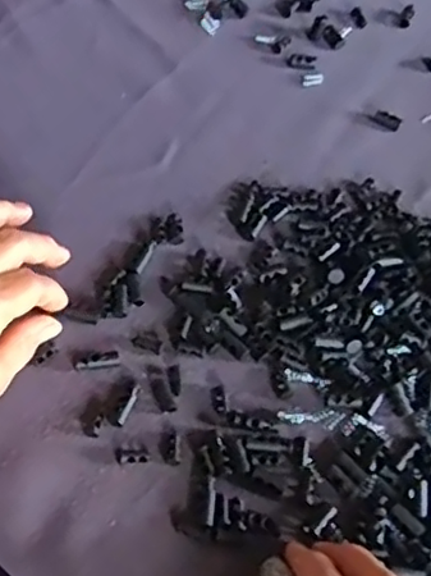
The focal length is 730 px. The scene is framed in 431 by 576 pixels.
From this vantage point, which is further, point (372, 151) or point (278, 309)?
point (372, 151)

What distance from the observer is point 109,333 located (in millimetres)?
403

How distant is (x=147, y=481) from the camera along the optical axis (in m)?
0.366

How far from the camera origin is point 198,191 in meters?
0.471

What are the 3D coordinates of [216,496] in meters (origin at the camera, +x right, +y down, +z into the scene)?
(-0.001, 0.104, 0.365)

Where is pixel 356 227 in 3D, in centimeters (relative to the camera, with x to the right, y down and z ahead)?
(8.3, -3.6, 47.1)

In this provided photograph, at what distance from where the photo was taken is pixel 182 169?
0.477m

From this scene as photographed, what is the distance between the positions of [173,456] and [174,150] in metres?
0.207

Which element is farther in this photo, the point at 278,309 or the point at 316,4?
the point at 316,4

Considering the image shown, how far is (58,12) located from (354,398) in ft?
1.142

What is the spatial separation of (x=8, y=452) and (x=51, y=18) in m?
0.330

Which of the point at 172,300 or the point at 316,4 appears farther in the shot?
the point at 316,4

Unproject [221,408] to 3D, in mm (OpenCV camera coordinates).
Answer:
(2, 65, 392)

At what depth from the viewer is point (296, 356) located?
41.7cm

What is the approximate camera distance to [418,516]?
15.05 inches

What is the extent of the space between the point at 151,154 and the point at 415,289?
0.182 meters

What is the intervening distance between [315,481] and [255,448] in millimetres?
34

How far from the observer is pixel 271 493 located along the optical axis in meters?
0.374

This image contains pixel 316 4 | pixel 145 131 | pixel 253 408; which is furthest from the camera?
pixel 316 4

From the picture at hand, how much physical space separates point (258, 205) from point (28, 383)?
18.4 cm

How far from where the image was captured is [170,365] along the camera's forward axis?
0.403m

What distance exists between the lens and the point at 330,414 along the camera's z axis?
0.403 metres

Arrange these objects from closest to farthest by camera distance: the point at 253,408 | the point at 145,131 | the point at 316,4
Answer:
the point at 253,408 → the point at 145,131 → the point at 316,4
